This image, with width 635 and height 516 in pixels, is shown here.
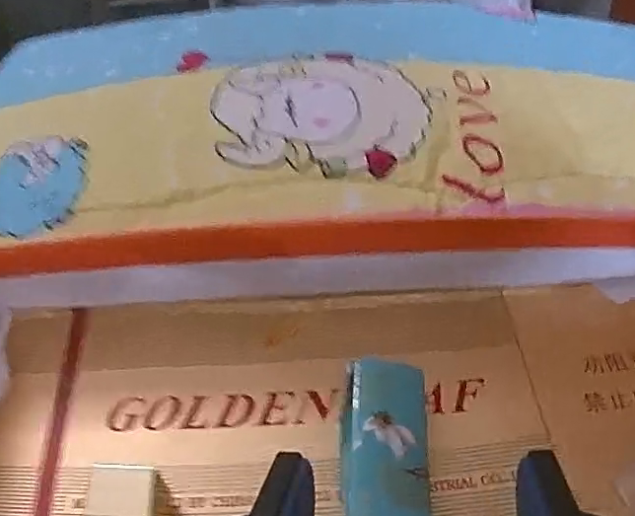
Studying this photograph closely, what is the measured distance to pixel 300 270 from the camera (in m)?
0.194

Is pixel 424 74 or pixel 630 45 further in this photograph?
pixel 630 45

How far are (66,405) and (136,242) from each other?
0.055m

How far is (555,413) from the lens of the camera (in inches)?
6.57

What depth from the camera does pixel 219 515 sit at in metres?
0.149

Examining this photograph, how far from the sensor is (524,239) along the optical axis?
189mm

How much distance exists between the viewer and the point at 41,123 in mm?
301

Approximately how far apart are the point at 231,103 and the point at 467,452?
0.210 meters

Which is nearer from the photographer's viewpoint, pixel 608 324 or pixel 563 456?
pixel 563 456

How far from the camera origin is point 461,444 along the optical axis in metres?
0.162

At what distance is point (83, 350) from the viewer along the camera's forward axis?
0.621 ft

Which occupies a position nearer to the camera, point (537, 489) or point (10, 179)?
point (537, 489)

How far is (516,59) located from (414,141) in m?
0.124

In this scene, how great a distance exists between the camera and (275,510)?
96 mm

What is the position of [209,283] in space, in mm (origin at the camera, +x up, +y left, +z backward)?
(-8, 35, -196)

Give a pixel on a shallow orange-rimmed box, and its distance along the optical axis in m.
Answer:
(346, 236), 0.186 m

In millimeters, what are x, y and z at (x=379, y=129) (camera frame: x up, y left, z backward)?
(60, -28, -278)

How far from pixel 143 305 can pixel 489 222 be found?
0.118 metres

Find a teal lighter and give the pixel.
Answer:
(388, 505)
